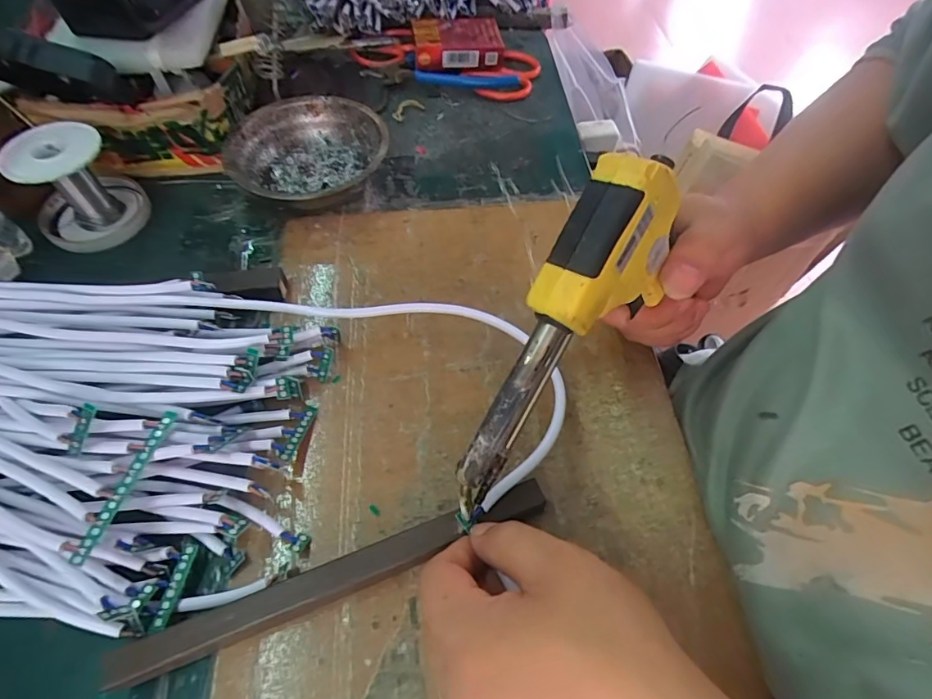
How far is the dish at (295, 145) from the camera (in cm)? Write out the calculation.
Endpoints: (222, 150), (388, 150)
Actual size: about 14.0 cm
Size in the image = 388 - 222 = 166 px
Focal length: about 500 px
Depth = focal length * actual size / size in the image = 500 * 14.0 / 166 = 42.2 cm
